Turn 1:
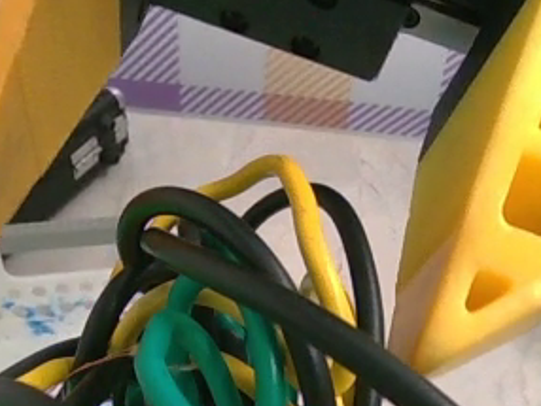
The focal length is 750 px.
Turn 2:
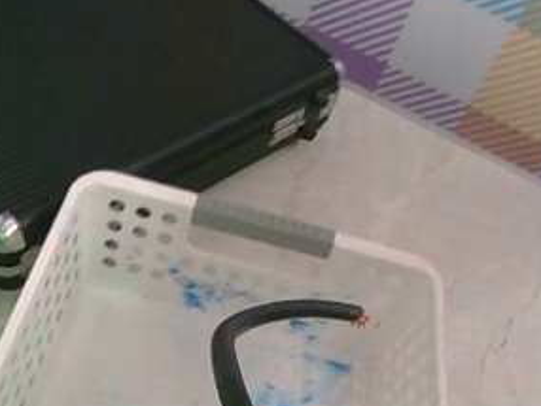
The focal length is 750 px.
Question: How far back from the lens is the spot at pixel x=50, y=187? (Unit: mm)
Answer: 418 millimeters.

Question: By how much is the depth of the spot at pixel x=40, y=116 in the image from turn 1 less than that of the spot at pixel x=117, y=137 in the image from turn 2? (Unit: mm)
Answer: 349 millimeters.

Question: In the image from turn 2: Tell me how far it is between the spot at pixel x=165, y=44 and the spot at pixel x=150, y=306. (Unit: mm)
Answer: 189 millimeters.

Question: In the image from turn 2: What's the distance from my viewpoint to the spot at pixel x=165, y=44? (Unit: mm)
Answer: 530 millimeters.

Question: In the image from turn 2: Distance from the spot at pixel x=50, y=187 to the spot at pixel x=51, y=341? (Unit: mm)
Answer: 85 millimeters.

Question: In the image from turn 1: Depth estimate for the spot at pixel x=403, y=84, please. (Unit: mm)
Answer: 752 millimeters.

